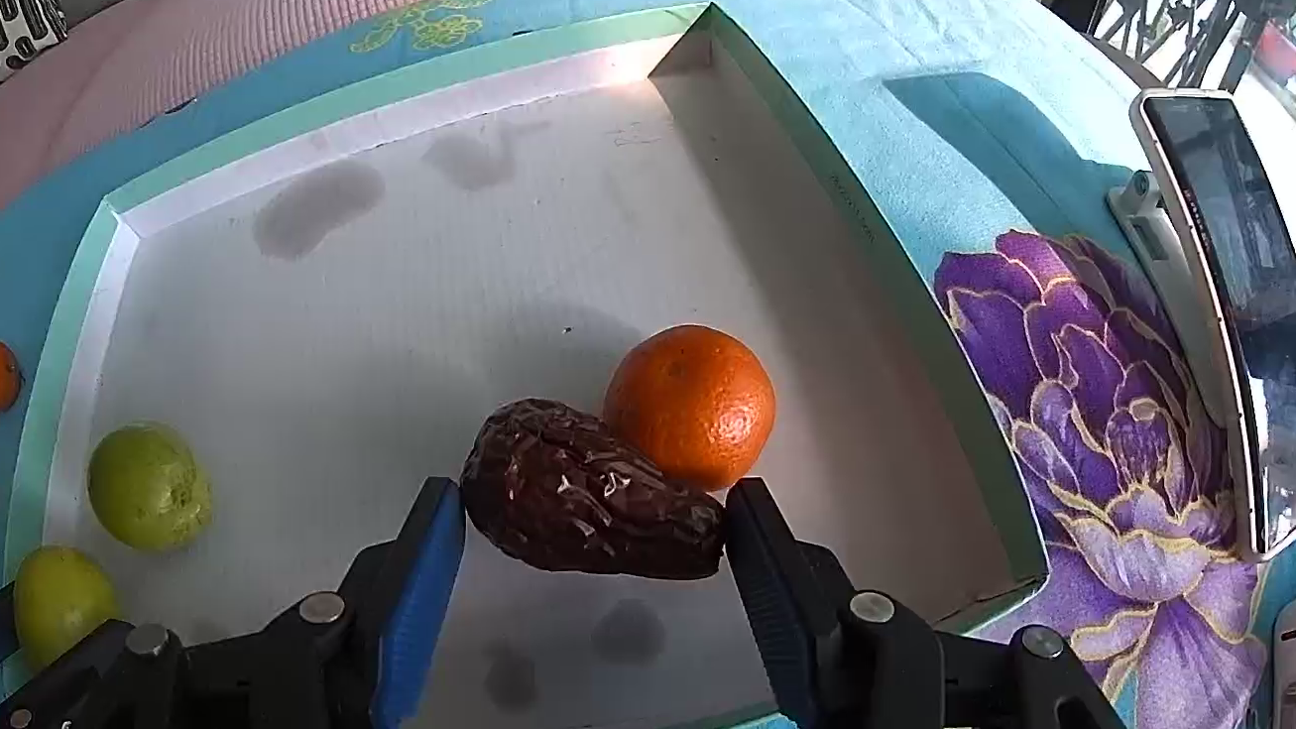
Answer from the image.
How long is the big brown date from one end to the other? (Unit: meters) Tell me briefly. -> Somewhere around 0.052 m.
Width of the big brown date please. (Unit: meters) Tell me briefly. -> Something like 0.027 m.
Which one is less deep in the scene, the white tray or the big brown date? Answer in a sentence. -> The big brown date is closer.
